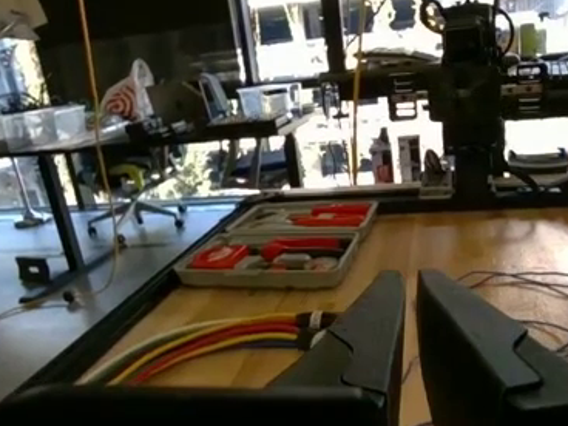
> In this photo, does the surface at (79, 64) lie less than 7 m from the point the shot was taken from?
yes
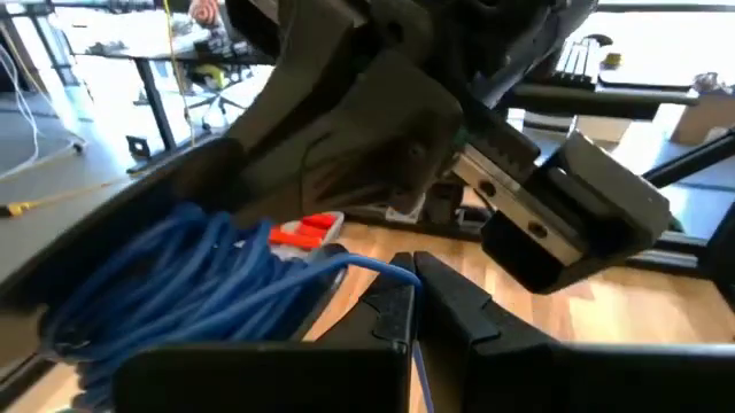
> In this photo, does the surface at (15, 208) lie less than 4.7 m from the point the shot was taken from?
yes
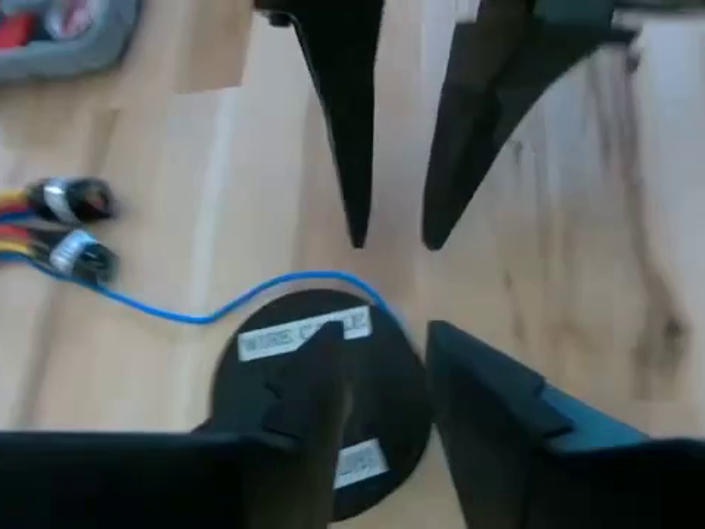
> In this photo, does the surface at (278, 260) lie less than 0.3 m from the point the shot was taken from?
yes
